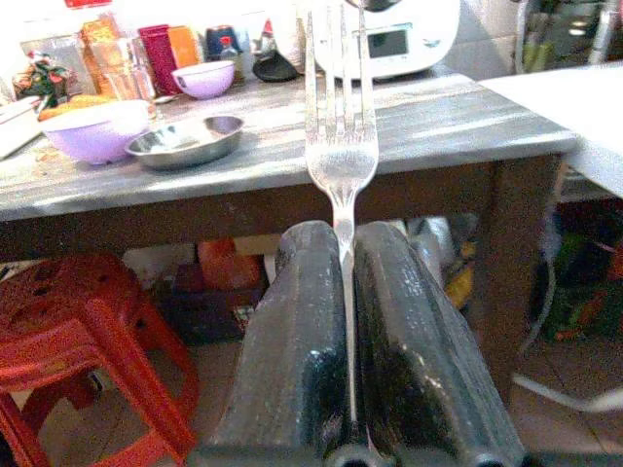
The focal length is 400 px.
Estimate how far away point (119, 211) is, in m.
0.463
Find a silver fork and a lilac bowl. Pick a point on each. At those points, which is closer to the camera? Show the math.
Silver fork: at (341, 151), depth ~ 12.4 cm
Lilac bowl: at (208, 80), depth ~ 84.3 cm
Comparison: 12.4 < 84.3
Answer: silver fork
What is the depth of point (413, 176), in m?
0.431
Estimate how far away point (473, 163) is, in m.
0.422
